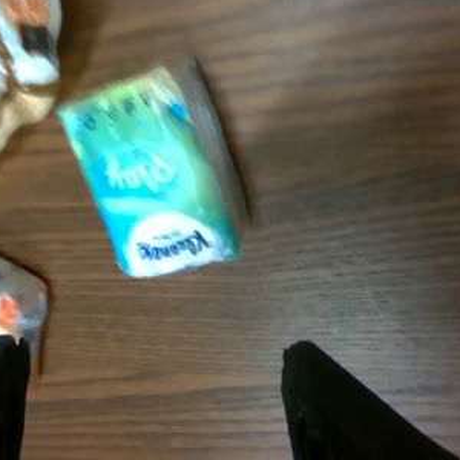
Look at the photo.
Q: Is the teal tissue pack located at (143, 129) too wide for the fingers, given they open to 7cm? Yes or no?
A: No
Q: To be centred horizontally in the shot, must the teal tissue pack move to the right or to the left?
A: Right
